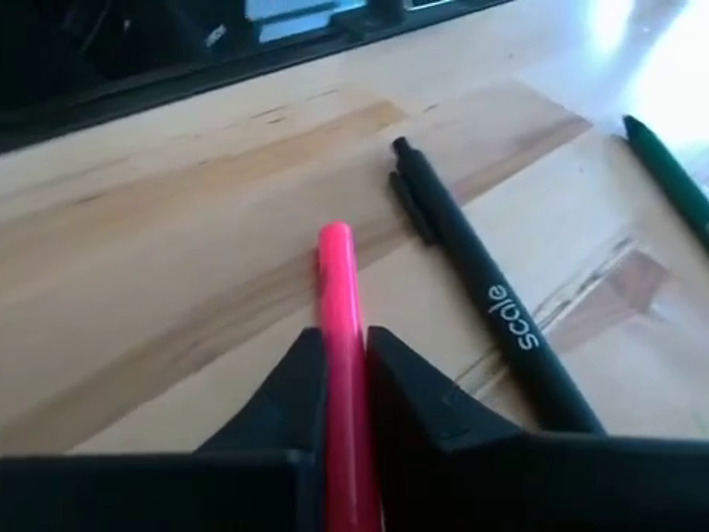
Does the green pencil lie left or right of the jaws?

Right.

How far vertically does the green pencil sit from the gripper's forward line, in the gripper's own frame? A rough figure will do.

Up 3cm.

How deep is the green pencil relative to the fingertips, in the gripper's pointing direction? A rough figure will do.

Approx. 9cm.

